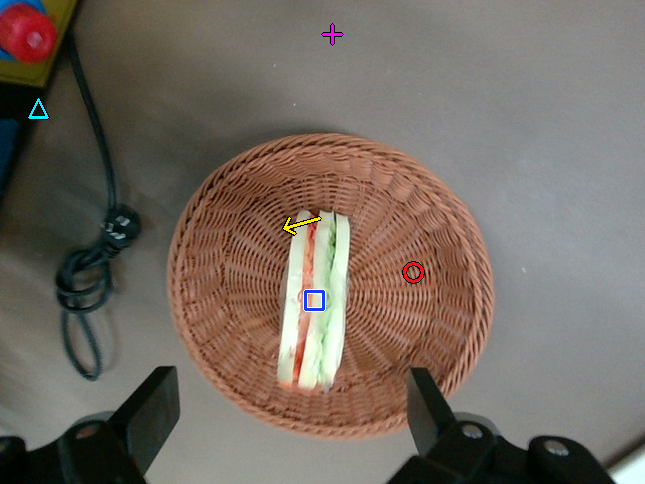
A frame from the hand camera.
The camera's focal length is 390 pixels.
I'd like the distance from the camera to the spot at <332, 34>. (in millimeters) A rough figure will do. 345 millimetres
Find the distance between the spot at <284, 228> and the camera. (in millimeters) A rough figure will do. 384 millimetres
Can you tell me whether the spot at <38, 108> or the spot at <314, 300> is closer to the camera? the spot at <314, 300>
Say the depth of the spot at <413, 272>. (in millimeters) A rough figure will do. 380 millimetres
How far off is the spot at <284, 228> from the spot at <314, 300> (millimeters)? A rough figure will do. 94 millimetres
